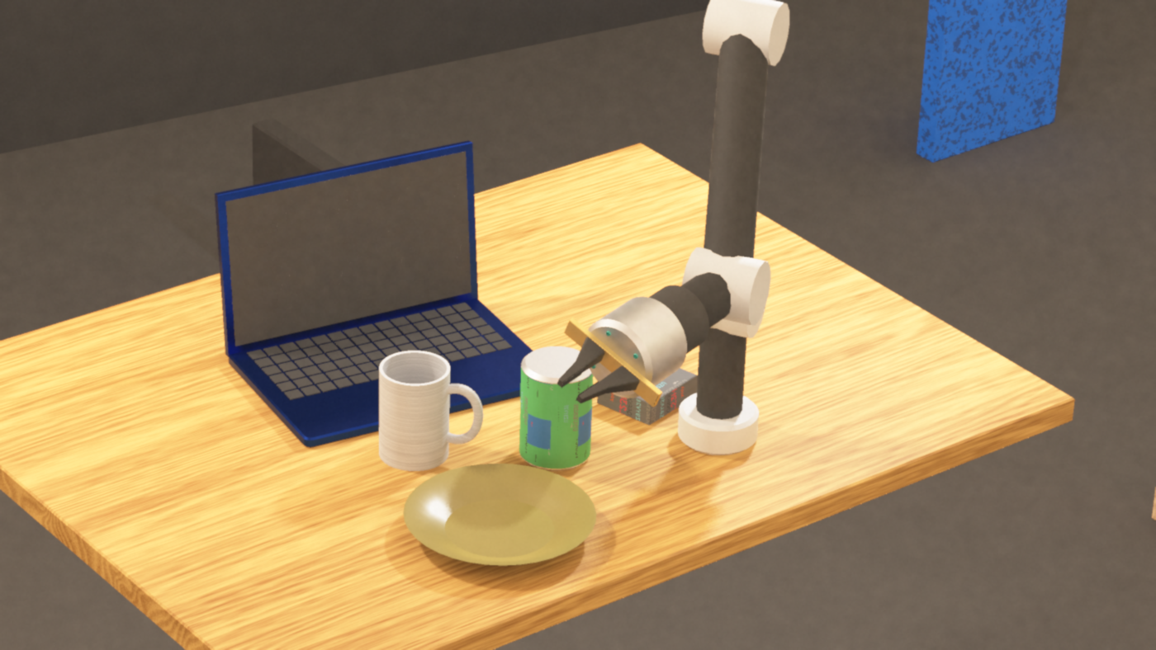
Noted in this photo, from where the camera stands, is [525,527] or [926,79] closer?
[525,527]

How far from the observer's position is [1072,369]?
18.411 ft

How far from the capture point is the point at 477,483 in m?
3.648

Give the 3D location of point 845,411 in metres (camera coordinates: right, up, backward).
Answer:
(0.284, -0.092, -3.825)

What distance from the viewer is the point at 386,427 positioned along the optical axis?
3.680m

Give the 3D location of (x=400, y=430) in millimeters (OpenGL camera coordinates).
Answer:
(-181, -108, -3670)

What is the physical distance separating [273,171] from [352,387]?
182.1cm

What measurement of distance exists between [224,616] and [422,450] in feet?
1.090

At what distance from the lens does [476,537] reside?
357.4cm

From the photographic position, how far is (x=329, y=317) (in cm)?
391.1

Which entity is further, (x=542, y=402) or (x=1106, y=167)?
(x=1106, y=167)

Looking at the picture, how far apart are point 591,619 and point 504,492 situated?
1.333m

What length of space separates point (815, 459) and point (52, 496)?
2.570 feet

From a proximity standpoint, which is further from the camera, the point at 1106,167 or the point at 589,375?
the point at 1106,167

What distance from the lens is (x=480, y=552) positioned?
3.551 m

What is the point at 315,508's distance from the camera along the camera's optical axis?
362.0cm

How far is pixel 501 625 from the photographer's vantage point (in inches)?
135.94
